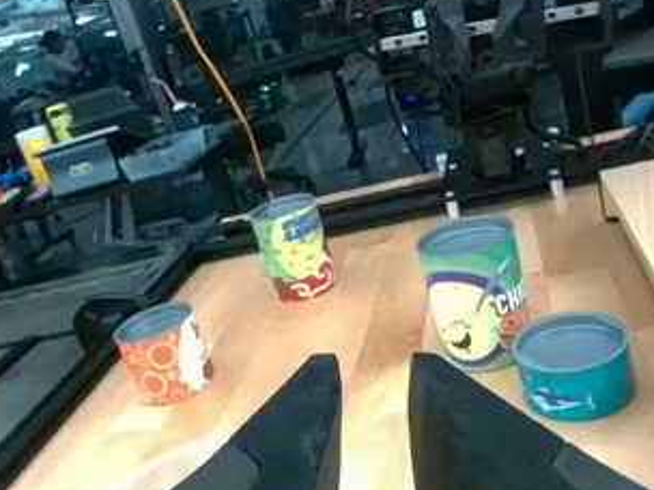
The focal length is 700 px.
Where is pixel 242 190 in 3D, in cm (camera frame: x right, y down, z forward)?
(-33.0, -21.1, 269.8)

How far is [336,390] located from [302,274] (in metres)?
0.550

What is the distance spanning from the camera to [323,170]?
353.4cm

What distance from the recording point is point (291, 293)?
650 mm

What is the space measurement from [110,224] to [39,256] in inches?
37.68

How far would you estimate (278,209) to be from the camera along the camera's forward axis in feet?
2.112

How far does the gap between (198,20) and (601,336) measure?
3316 millimetres

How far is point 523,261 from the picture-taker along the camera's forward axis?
1.951 ft

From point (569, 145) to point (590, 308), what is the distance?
1.029ft

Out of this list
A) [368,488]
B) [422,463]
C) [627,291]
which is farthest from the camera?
[627,291]

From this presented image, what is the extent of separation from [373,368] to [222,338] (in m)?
0.175

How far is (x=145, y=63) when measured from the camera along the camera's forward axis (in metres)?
3.416

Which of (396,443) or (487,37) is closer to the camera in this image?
(396,443)

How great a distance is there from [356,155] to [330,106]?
277 mm

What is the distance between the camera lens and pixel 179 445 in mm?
474

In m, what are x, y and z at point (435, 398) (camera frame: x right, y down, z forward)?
(0.014, 0.019, 0.088)

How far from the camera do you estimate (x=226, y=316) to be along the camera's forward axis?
2.185 feet

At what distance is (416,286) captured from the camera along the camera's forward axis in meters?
0.611

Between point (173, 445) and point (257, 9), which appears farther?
point (257, 9)

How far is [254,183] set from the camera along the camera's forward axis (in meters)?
2.899

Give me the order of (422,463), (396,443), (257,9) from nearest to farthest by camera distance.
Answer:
(422,463) < (396,443) < (257,9)

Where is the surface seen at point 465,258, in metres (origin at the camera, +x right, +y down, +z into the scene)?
(0.084, 0.009, 0.429)
